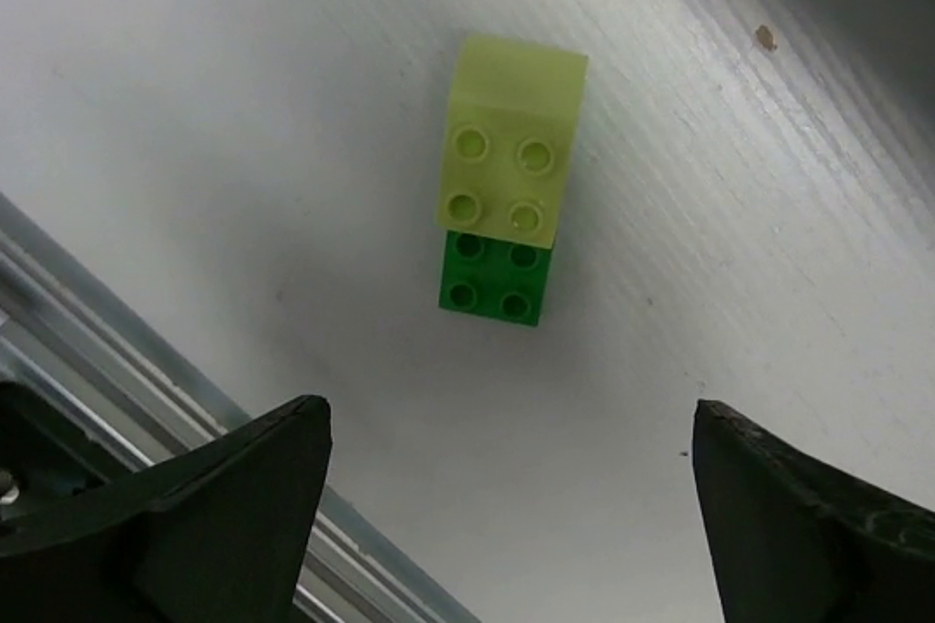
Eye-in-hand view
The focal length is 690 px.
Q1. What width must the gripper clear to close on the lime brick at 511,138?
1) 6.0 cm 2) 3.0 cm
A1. 2

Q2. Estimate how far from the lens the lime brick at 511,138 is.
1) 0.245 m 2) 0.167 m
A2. 2

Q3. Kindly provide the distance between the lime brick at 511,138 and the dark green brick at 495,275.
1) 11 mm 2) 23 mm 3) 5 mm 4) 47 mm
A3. 4

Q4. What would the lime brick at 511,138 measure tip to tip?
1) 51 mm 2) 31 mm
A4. 1

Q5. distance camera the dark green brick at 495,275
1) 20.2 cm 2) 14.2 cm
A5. 1

